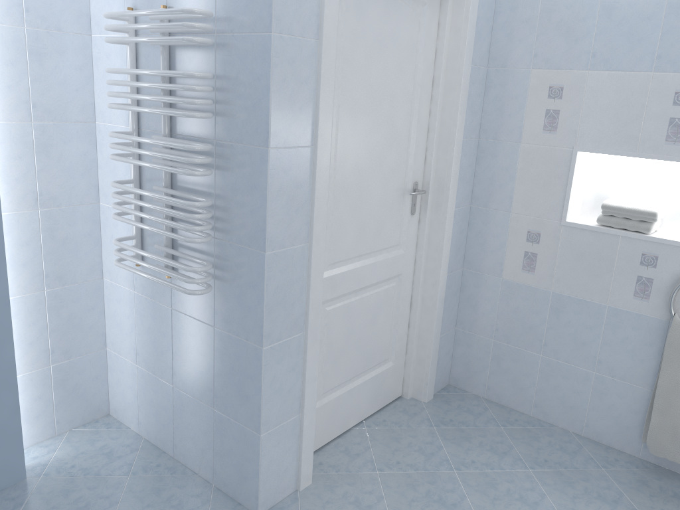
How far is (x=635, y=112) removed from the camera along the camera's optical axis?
244 cm

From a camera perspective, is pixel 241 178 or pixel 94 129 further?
pixel 94 129

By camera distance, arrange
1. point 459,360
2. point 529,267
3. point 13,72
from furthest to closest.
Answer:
point 459,360
point 529,267
point 13,72

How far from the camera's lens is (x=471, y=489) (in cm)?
238

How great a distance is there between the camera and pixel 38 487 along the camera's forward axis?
7.32 feet

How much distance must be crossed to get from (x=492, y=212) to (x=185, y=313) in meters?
1.56

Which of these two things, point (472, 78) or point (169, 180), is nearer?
point (169, 180)

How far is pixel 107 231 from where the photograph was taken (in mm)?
2481

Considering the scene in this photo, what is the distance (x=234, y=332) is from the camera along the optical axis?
2.06m

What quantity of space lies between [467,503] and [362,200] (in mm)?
1267

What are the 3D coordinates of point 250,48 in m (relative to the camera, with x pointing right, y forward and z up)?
(-0.27, 1.78, 0.62)

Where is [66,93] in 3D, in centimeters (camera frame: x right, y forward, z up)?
(-106, 228, 63)

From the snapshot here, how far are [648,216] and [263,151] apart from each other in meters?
1.68

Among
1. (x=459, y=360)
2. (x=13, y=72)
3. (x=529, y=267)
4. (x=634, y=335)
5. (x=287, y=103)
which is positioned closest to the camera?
(x=287, y=103)

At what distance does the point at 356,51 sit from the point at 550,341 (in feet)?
5.40

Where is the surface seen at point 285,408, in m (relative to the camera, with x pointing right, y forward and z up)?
(-0.20, 2.14, -0.56)

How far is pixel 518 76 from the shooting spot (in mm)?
2716

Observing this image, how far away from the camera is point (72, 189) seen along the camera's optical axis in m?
2.38

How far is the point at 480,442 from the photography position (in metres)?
2.71

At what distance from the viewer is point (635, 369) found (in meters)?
2.61

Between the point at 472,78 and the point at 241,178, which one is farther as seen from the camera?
the point at 472,78

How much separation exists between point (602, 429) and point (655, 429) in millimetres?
274

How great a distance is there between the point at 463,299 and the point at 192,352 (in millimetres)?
1491
